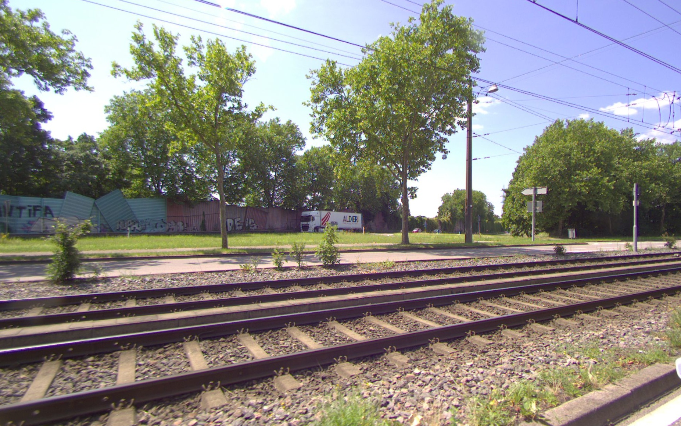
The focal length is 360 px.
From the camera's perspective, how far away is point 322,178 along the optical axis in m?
67.8

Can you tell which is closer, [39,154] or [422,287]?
[422,287]

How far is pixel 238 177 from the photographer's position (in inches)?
2026

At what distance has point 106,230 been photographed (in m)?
40.8

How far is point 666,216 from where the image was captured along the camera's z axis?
6059 centimetres

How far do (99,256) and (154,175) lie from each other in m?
34.0

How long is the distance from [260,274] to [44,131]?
147 feet

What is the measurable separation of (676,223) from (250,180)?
236 feet

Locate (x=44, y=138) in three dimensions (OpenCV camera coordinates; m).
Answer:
(-32.48, -7.80, 40.02)

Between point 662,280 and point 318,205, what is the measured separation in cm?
6010

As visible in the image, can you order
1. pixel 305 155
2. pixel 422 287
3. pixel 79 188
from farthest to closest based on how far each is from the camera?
pixel 305 155 → pixel 79 188 → pixel 422 287

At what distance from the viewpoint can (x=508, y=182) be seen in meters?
63.3

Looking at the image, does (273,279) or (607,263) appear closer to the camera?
(273,279)

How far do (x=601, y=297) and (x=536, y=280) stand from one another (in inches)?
94.2

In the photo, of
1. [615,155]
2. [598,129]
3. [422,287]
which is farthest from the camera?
[615,155]

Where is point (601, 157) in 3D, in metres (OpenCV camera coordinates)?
(33.25, -6.76, 45.89)

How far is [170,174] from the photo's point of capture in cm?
4445

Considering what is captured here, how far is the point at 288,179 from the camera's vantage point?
202 ft

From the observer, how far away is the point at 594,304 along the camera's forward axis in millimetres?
6495

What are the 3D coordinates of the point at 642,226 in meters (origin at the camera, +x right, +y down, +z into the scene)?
(48.17, 2.05, 57.37)

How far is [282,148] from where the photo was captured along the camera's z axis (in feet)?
205

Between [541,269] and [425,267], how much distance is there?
354 cm
